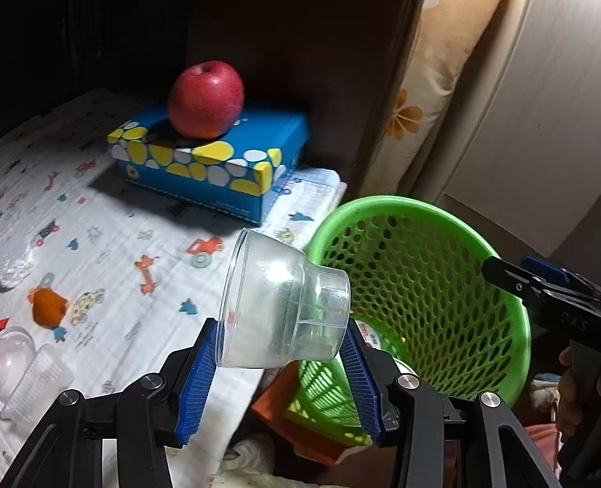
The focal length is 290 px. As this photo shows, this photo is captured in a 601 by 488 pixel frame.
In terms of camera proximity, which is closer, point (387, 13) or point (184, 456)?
point (184, 456)

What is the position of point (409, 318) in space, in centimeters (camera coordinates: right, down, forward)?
(17.9, 12.1, 44.3)

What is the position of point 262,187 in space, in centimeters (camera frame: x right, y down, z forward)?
(-3.7, -5.6, 28.3)

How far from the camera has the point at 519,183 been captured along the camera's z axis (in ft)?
1.63

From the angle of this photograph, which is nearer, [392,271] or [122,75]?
[392,271]

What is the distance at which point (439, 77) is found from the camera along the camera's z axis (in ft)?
1.66

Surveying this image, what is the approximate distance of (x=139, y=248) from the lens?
292 millimetres

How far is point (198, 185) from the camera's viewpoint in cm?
31.2

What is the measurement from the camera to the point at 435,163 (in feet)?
2.38

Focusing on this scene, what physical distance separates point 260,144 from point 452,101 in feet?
2.20

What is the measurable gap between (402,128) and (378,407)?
674 millimetres

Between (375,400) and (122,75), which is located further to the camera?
(122,75)

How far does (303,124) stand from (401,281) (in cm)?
26.0

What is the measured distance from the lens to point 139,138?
289 millimetres

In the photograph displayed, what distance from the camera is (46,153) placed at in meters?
0.38

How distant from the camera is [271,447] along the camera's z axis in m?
0.56

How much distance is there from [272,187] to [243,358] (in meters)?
0.24

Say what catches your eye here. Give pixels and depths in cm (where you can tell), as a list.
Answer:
- clear plastic cup (283,310)
- orange peel (48,308): 20.6 cm
- clear dome lid (5,362)
- blue tissue box (211,168): 28.0 cm
- red apple (206,100): 25.1 cm
- green basket (392,204): 33.1 cm
